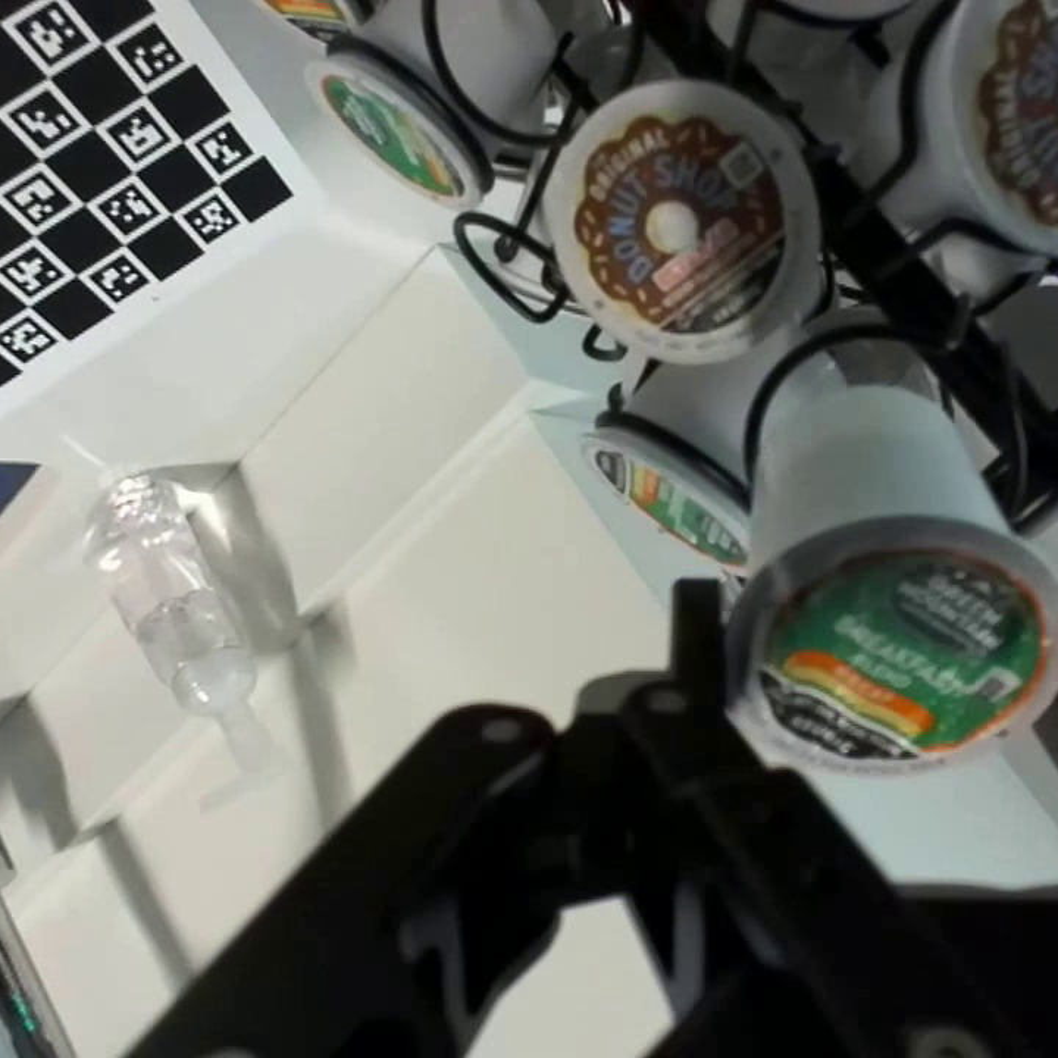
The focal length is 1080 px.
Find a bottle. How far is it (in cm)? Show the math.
Position in the image: (144, 545)
Endpoints: (113, 486), (255, 786)
Size in pixels = sqrt((255 - 113)^2 + (786 - 486)^2) = 332 px
True size ≈ 18.5 cm
Depth = focal length * true size / size in pixels = 1080 * 18.5 / 332 = 60.2 cm
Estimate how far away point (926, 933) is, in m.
0.079
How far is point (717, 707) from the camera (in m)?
0.124
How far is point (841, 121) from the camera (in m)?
0.221
